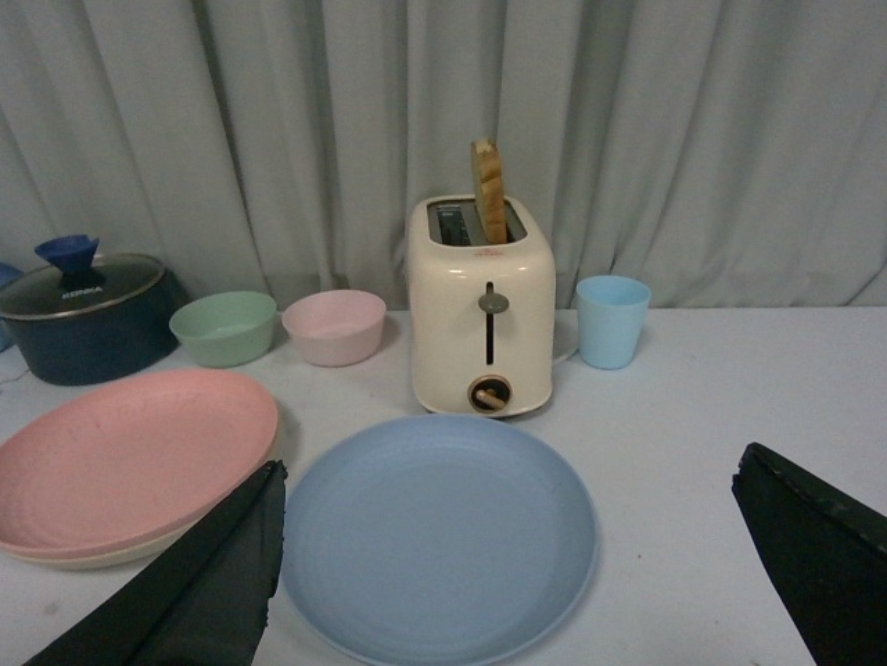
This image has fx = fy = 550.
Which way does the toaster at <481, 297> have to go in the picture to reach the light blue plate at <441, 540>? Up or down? Down.
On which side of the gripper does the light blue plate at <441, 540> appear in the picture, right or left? Left.
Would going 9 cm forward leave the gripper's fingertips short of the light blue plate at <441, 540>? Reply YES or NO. YES.
